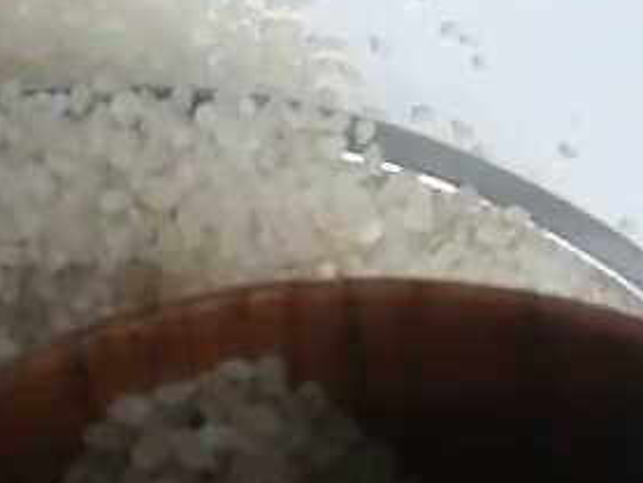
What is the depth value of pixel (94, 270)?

14.0 cm

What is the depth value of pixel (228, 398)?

11.4 cm

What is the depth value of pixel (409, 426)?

12.0 cm

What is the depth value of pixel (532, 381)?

11.5 cm

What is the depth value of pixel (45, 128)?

14.4 cm

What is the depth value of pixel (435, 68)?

23.2 cm

